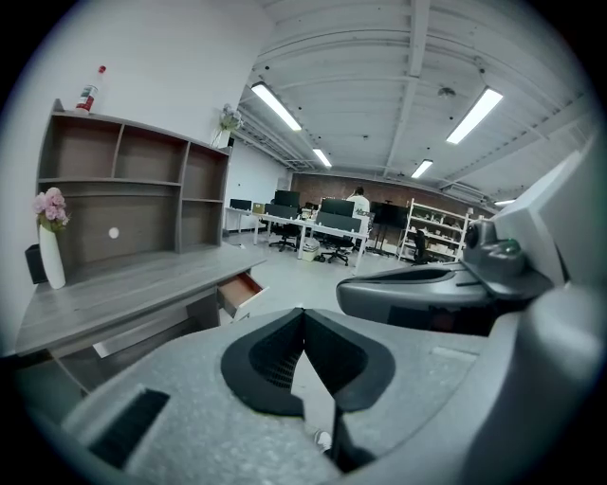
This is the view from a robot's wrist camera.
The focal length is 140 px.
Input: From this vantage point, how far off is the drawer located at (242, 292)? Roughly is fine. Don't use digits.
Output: Two feet.
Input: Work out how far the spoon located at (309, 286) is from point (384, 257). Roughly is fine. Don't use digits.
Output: Not in the image.
